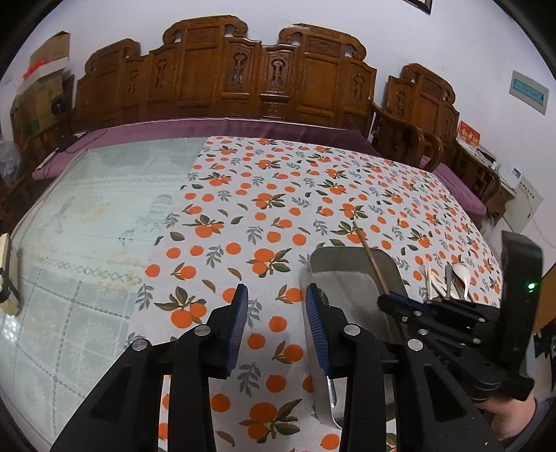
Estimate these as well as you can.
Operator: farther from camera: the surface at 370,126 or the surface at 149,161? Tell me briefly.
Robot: The surface at 370,126 is the farther one.
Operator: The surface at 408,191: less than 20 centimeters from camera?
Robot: no
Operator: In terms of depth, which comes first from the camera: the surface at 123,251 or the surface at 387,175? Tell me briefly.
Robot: The surface at 123,251 is nearer the lens.
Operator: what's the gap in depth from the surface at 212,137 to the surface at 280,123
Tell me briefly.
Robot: My estimate is 47 centimeters.
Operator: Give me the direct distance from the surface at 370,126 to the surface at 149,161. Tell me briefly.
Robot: It comes to 120 centimeters.
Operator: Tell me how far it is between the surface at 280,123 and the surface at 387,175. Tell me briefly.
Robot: Around 71 centimeters, point to point.
